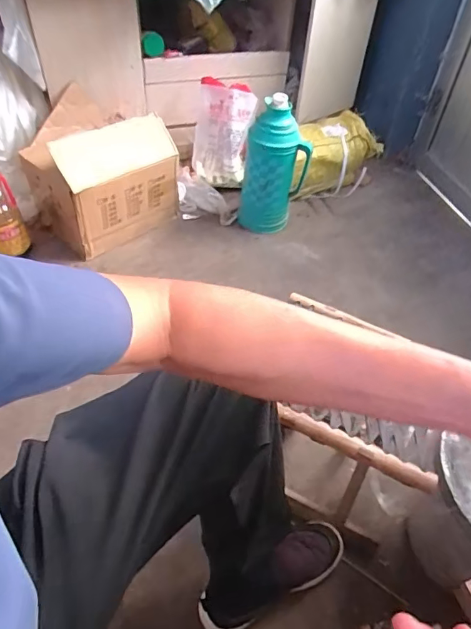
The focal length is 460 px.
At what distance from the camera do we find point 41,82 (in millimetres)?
1242

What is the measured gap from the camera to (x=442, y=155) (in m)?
1.518

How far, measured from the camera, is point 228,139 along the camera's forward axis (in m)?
1.316

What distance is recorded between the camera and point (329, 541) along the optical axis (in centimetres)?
76.4

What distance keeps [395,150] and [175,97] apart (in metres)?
0.845

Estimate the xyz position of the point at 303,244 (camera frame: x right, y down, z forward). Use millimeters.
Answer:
(201, -207, 1347)

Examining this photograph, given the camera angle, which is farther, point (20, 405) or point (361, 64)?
point (361, 64)

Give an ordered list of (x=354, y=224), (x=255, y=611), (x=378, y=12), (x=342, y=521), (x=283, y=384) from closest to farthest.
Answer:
(x=283, y=384)
(x=255, y=611)
(x=342, y=521)
(x=354, y=224)
(x=378, y=12)

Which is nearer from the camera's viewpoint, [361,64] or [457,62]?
[457,62]

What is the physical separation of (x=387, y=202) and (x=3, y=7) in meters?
1.206

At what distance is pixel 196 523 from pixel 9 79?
1.189 m

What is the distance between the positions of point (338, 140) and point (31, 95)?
2.923 ft

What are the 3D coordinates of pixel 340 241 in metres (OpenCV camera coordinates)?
(0.311, -0.216, 1.361)

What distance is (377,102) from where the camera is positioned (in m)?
1.598

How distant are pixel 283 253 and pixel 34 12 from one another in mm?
894

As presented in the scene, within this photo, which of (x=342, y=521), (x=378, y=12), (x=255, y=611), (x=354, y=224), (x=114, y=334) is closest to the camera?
(x=114, y=334)

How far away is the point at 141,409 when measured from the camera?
0.476 metres

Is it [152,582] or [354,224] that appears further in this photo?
[354,224]

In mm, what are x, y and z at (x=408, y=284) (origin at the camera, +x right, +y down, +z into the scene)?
(497, -87, 1319)

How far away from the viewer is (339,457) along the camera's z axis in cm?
88.2

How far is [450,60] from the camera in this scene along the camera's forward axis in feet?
4.663

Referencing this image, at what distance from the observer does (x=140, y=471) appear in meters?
0.452

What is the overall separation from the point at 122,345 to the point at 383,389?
0.571ft
